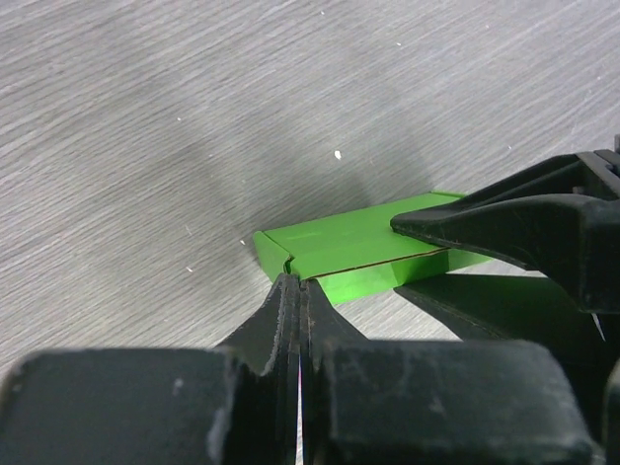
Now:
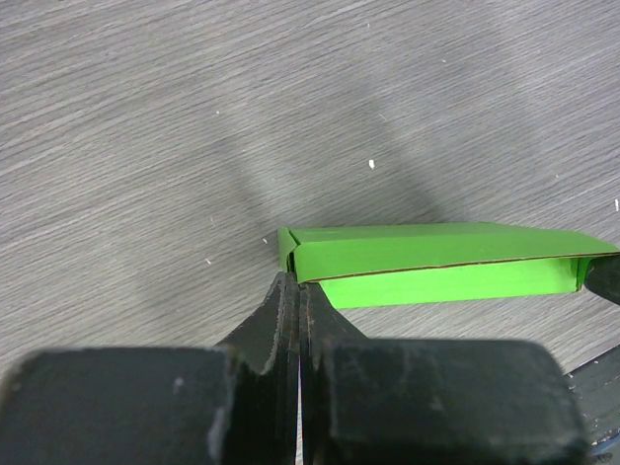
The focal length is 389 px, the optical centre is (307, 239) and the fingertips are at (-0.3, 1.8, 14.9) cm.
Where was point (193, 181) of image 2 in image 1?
[164, 192]
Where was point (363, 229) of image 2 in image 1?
[337, 223]
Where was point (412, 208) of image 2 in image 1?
[380, 193]
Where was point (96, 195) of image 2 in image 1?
[64, 219]
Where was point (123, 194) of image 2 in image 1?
[94, 214]
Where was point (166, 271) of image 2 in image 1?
[148, 284]
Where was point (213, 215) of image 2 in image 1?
[189, 224]
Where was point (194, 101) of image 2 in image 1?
[153, 109]
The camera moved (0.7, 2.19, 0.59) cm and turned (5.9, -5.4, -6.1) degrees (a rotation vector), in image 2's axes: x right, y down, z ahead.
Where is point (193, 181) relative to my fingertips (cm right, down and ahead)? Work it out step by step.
Same point in image 1: (164, 192)
Lens distortion: small
Corrected for the turn = (164, 192) rotated by (-5.9, 5.4, 6.1) degrees = (209, 221)
Shift in y = 221 - 181 = 40 px
Pixels from centre = 221 - 239 = -18 px
Depth = (focal length * move down - pixels from centre * move ahead) / shift = (389 * 2.19 - (-18) * 0.59) / 40 = (851.91 - (-10.62)) / 40 = 862.53 / 40 = 21.6 cm
Right of the camera = (x - centre x) * depth / focal length = (193 - 307) * 21.6 / 389 = -6.3 cm
Down from the camera = (y - centre y) * depth / focal length = (181 - 239) * 21.6 / 389 = -3.2 cm
From the fingertips = (right, down, depth) - fingertips = (-6.3, -3.2, 21.6) - (-0.3, 1.8, 14.9) = (-6.0, -5.0, 6.7) cm
Between the fingers? no
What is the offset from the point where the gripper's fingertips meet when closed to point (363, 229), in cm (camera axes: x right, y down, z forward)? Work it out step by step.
Same point in image 1: (337, 223)
Lens distortion: small
Corrected for the turn = (337, 223) rotated by (-5.9, 5.4, 6.1) degrees = (374, 268)
Shift in y = 268 - 229 = 39 px
Pixels from centre = 268 - 239 = 29 px
Depth = (focal length * move down - pixels from centre * move ahead) / shift = (389 * 2.19 - 29 * 0.59) / 39 = (851.91 - 17.11) / 39 = 834.8 / 39 = 21.4 cm
Right of the camera = (x - centre x) * depth / focal length = (363 - 307) * 21.4 / 389 = 3.1 cm
Down from the camera = (y - centre y) * depth / focal length = (229 - 239) * 21.4 / 389 = -0.6 cm
From the fingertips = (right, down, depth) - fingertips = (3.1, -0.6, 21.4) - (-0.3, 1.8, 14.9) = (3.4, -2.4, 6.5) cm
Between the fingers? no
